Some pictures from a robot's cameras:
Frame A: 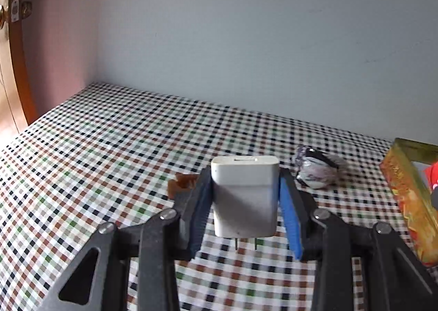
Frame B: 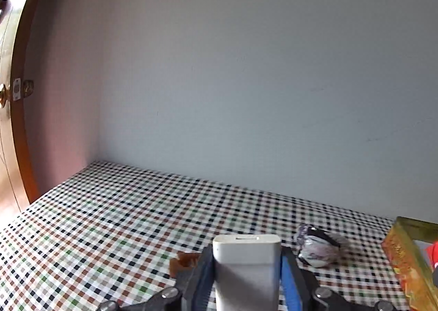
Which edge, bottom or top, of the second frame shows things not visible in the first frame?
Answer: top
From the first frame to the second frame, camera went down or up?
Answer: up
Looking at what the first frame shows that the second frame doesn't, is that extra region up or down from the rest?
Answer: down
